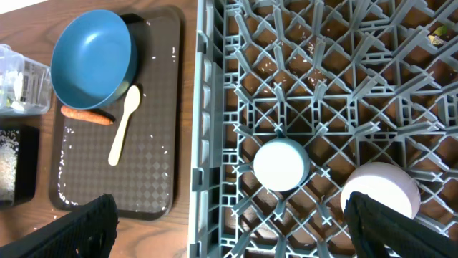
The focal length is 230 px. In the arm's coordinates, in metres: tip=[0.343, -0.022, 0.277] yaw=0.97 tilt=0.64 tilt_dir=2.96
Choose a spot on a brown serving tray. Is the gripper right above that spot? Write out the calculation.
Brown serving tray: pixel (137, 181)
Where the gripper would land: (272, 181)
Error right in the image ~ -0.263 m
Error up in the image ~ -0.016 m
Image right, in the arm's axes = (cos(yaw), sin(yaw)) = (cos(0.97), sin(0.97)) = (0.565, 0.825)
Image up, in the arm's axes = (-sin(yaw), cos(yaw)) = (-0.825, 0.565)
Move = error right * image right + error up * image up = -0.263 * (0.565, 0.825) + (-0.016) * (-0.825, 0.565) = (-0.135, -0.226) m
New position = tip + move = (0.343, -0.022) + (-0.135, -0.226) = (0.208, -0.248) m
Length of the move = sqrt((-0.135)**2 + (-0.226)**2) = 0.263 m
Lined up (within 0.02 m)? 0.263 >= 0.02, so no
